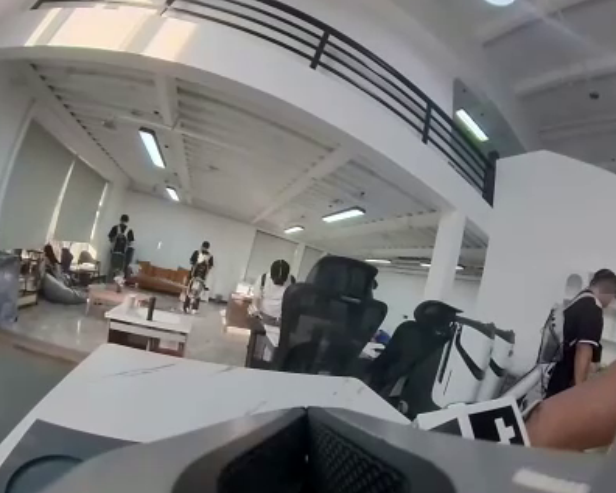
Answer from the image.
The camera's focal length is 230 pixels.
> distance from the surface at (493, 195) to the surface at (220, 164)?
approximately 4.47 metres
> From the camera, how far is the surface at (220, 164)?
approximately 3.90 metres
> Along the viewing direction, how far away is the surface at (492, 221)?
approximately 3.04 metres
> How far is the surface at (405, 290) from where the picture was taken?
approximately 5.25 metres
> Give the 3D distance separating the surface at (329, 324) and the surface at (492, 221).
approximately 3.45 metres
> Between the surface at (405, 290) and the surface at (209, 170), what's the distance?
approximately 4.93 metres
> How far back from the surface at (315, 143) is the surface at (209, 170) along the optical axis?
approximately 1.49 metres
